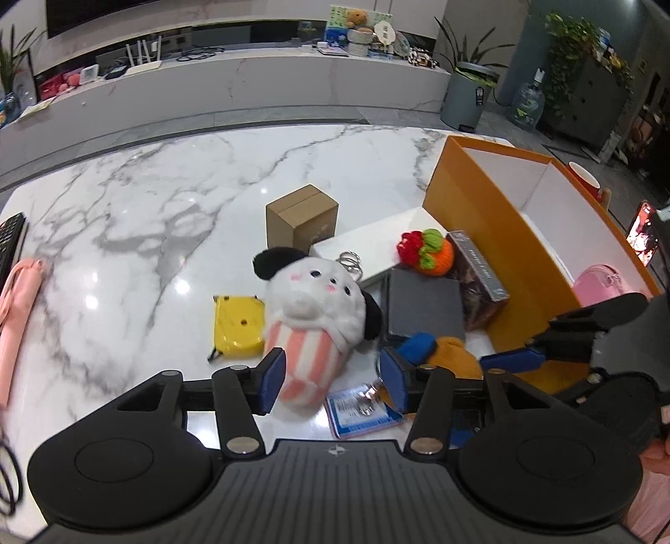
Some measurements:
Need depth of the white pink-striped plush at [312, 311] from the camera.
[A] 21 centimetres
[B] 90 centimetres
[C] 44 centimetres
[D] 10 centimetres
[A] 21 centimetres
Need depth of the surface at [215, 26] from the camera.
[A] 198 centimetres
[B] 114 centimetres
[B] 114 centimetres
Need depth of the orange-walled white box at [498, 217] from the camera.
[A] 42 centimetres
[B] 27 centimetres
[C] 64 centimetres
[D] 100 centimetres
[B] 27 centimetres
Need depth of the surface at [109, 452] from the camera.
[A] 7 centimetres
[B] 4 centimetres
[B] 4 centimetres
